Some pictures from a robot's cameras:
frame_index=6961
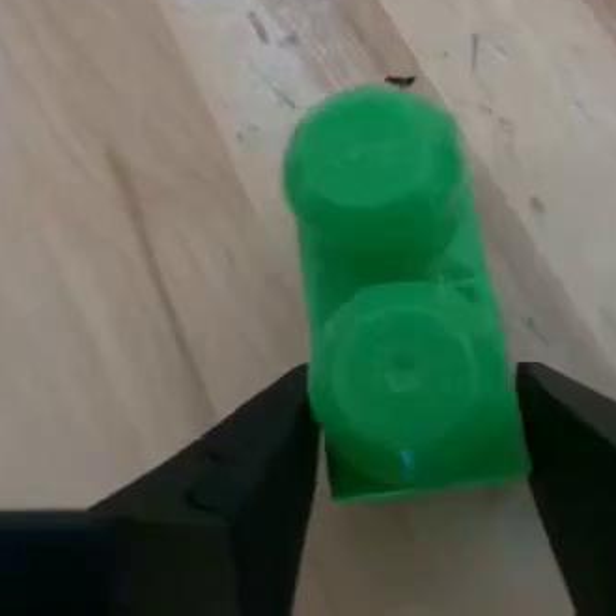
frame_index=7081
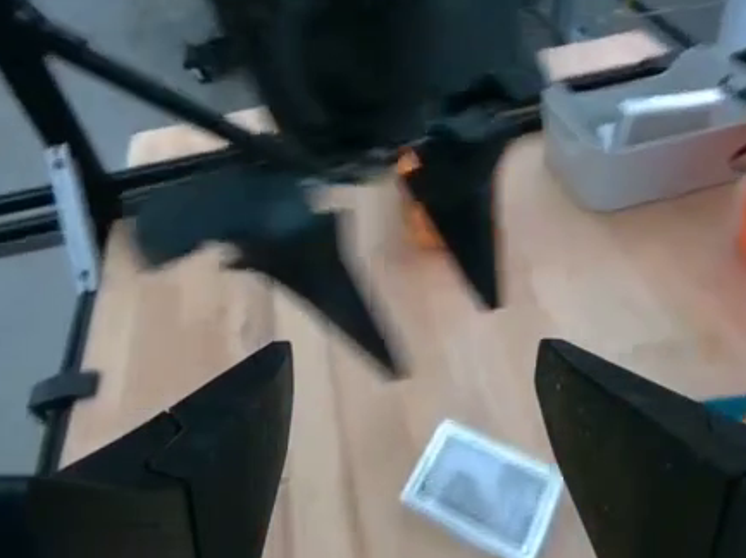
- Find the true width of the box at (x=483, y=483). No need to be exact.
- 9cm
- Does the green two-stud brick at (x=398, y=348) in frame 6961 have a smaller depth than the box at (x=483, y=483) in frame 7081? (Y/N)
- Y
